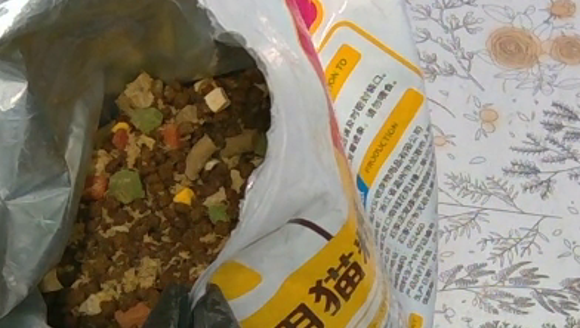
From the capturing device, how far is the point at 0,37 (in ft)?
0.696

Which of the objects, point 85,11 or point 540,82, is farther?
point 540,82

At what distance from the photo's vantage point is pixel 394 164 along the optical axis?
24.7 cm

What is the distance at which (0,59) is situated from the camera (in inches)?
8.69

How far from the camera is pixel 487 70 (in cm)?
51.2

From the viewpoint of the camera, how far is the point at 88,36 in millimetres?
245

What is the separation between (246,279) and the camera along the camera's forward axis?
0.510 feet

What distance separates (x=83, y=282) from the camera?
273mm

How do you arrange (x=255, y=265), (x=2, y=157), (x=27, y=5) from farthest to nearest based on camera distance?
(x=2, y=157) → (x=27, y=5) → (x=255, y=265)

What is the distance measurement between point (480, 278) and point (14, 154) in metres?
0.312

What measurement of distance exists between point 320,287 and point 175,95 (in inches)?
7.63

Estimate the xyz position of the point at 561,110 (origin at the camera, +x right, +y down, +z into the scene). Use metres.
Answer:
(0.193, -0.037, 0.498)

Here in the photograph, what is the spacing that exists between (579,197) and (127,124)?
314 millimetres

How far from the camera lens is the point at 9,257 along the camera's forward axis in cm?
22.9

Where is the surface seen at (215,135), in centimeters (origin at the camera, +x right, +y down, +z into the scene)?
(-4.0, -1.5, 33.8)

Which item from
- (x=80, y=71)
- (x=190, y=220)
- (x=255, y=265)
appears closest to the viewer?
(x=255, y=265)

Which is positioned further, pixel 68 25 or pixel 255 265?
pixel 68 25

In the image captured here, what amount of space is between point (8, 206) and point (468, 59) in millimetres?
383

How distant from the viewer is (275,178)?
0.158 meters

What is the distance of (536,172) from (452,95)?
0.081m

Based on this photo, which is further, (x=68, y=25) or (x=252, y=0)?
(x=68, y=25)

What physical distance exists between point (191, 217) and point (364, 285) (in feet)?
0.488

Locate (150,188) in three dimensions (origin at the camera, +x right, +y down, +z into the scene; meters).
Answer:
(-0.070, 0.012, 0.315)
